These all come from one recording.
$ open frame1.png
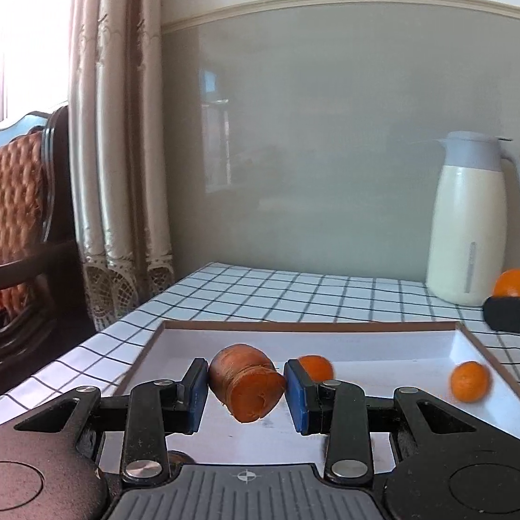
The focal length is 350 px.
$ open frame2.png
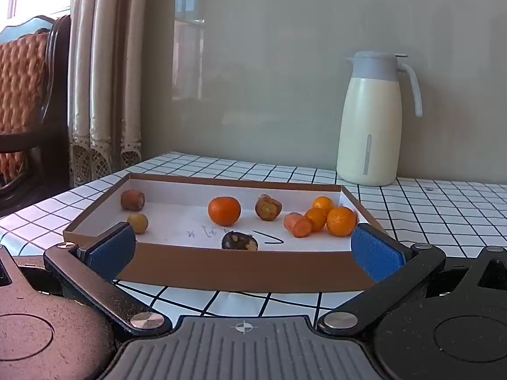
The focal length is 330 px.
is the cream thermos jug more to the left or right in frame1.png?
right
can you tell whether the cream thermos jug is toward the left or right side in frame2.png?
right
